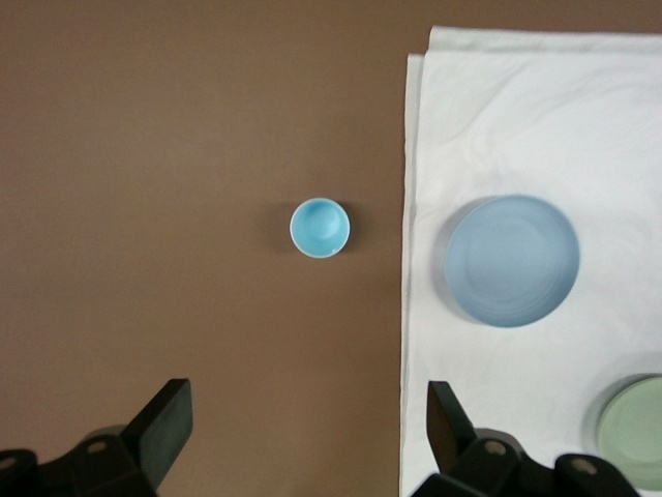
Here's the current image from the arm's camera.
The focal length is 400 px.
1. From this vantage point, how far off is the point at (516,295)?
about 60.1 cm
2. Depth estimate for the point at (30,408), please.
about 65.2 cm
3. Please determine how far apart the point at (507,341) and the point at (61,153) are.
about 72.6 cm
4. Report the depth value at the point at (507,341).
about 62.2 cm
5. Between the point at (516,295) and the point at (433,376), what's the distance?
about 17.8 cm
